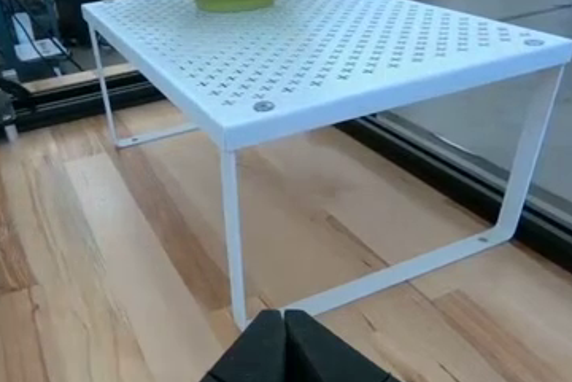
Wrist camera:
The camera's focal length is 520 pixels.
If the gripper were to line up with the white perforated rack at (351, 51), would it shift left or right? That's right.
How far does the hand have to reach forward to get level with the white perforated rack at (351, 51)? It's 225 mm.
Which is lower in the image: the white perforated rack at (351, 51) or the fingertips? The fingertips are lower in the image.
